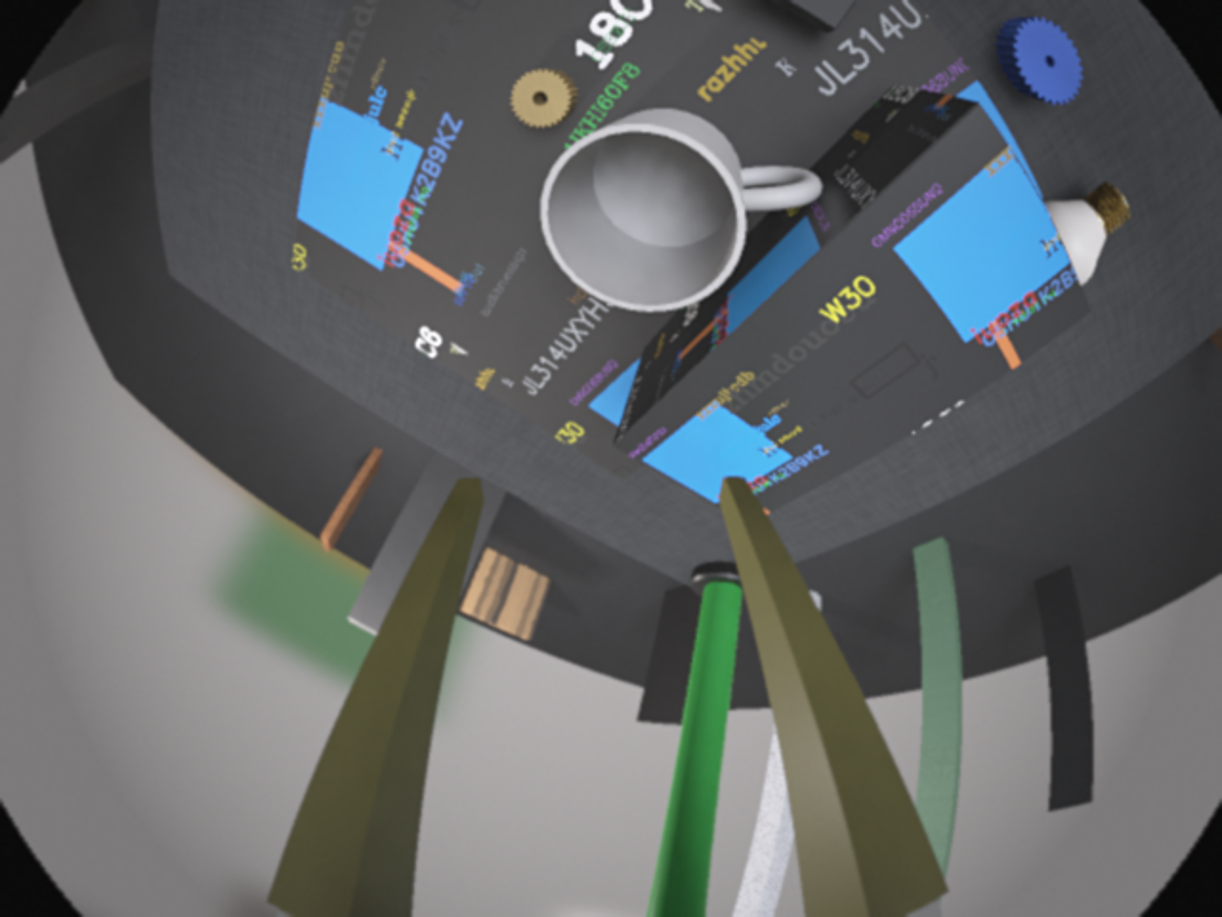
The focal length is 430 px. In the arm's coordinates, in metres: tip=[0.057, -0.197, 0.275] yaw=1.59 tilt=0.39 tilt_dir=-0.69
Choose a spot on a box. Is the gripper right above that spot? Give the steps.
Box: at (858, 308)
Spot straight below the gripper: (679, 241)
Gap right in the picture: about 0.081 m
Gap up in the picture: about 0.026 m, ignoring height (the point only appears below the landing spot because of the viewpoint)
Picture right, in the arm's axes = (cos(yaw), sin(yaw)) = (cos(1.59), sin(1.59)) = (-0.019, 1.000)
Picture up, in the arm's axes = (-sin(yaw), cos(yaw)) = (-1.000, -0.019)
Move = gap right * picture right + gap up * picture up = 0.081 * (-0.019, 1.000) + 0.026 * (-1.000, -0.019) = (-0.028, 0.081) m
Goal = tip + move = (0.057, -0.197) + (-0.028, 0.081) = (0.029, -0.116) m
Length of the move = sqrt((-0.028)^2 + 0.081^2) = 0.086 m
Lined up (within 0.02 m)? 0.086 >= 0.02, so no
